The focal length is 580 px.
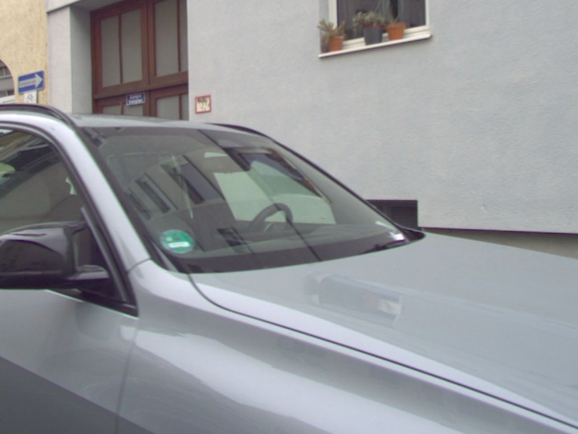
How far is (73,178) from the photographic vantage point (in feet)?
7.90

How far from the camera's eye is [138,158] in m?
1.75

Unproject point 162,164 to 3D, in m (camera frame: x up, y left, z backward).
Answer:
(0.17, 0.43, -1.83)

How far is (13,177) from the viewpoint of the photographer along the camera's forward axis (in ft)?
7.80

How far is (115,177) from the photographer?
8.65 feet

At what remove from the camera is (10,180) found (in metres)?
2.35

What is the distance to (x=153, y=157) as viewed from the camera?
1.83m

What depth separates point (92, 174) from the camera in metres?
2.51

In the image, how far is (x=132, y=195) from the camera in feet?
9.53

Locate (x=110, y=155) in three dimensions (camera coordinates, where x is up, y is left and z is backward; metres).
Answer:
(0.18, 0.57, -1.71)

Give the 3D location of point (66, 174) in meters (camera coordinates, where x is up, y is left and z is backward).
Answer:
(0.17, 0.95, -2.30)

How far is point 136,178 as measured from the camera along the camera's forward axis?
2.76 metres
